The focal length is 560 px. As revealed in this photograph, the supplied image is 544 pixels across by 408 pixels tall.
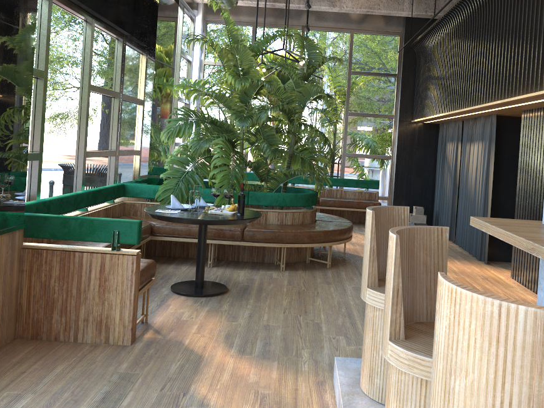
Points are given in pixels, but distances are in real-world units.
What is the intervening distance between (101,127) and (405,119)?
243 inches

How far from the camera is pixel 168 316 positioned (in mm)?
4593

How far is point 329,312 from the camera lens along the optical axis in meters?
4.92

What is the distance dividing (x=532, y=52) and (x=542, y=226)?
8.27 feet

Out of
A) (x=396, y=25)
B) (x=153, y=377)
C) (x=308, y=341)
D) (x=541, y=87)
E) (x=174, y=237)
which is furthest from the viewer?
(x=396, y=25)

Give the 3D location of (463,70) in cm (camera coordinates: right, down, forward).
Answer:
(259, -180, 726)

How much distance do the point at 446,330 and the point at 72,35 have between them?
16.5 ft

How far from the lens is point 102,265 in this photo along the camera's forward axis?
3.90 meters

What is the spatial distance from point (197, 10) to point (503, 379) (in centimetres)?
1031

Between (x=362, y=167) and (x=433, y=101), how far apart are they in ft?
7.86

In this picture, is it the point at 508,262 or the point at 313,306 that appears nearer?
the point at 313,306

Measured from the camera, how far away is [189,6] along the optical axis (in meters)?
9.83

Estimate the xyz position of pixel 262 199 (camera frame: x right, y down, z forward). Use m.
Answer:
(-0.11, -0.05, 6.70)

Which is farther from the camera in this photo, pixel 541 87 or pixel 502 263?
pixel 502 263

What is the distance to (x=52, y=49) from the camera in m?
5.01

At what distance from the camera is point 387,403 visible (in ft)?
7.34

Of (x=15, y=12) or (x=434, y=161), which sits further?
(x=434, y=161)

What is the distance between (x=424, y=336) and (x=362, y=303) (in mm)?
3064

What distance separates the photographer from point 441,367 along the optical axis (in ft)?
4.65

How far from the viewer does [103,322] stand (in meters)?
3.94

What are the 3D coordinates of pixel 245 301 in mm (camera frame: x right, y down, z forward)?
(-229, 872, 5116)

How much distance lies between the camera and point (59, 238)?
3.93 meters

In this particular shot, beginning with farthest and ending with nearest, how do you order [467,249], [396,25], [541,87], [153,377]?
[396,25] → [467,249] → [541,87] → [153,377]
